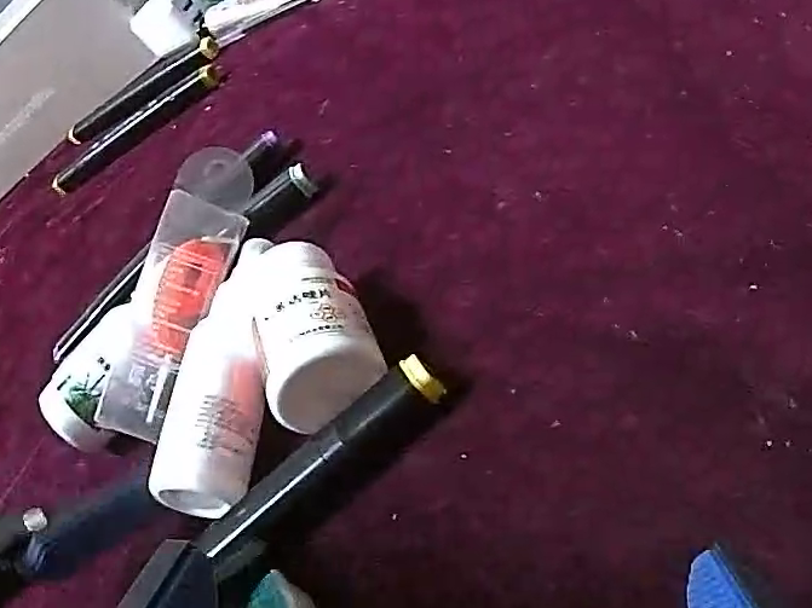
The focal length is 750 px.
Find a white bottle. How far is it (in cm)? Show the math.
Pixel: (311, 328)
Opposite edges: (262, 353), (362, 309)
Size in pixels = sqrt((362 - 262)^2 + (353 - 309)^2) = 109 px
Actual size: about 3.1 cm
Distance = focal length * actual size / size in pixels = 750 * 3.1 / 109 = 21.3 cm
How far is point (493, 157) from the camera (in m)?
0.240
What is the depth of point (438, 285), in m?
0.224
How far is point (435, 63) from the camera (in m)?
0.288
